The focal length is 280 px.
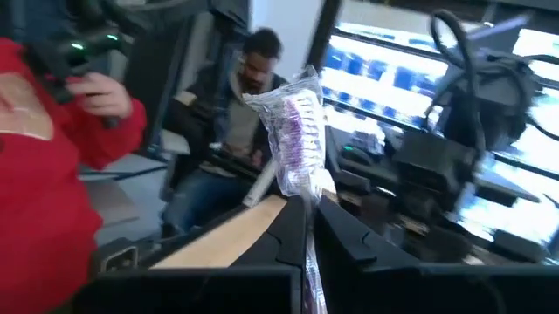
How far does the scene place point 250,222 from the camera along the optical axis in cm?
56.9

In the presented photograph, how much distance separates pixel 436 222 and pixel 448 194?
0.027 m

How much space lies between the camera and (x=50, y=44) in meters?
0.434

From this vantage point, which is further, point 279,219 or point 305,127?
point 305,127

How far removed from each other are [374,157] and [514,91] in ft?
2.534

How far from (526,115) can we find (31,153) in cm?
66.1

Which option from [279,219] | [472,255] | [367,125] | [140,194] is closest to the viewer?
[279,219]

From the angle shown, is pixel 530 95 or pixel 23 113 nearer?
pixel 530 95

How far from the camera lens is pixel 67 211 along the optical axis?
0.489m

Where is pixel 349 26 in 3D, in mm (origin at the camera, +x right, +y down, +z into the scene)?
(694, -1399, 3022)

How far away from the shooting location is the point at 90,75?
1.619ft

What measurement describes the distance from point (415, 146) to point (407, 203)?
0.057 meters

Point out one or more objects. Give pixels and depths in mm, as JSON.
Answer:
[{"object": "wrapped toothbrush", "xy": [297, 131], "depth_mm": 106}]

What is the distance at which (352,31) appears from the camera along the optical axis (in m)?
3.033

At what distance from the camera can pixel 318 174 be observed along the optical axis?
0.103 metres

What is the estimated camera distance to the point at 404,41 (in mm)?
2897

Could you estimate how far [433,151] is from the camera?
23.7cm

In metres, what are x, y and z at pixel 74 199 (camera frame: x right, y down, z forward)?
(-0.390, 0.079, 0.516)
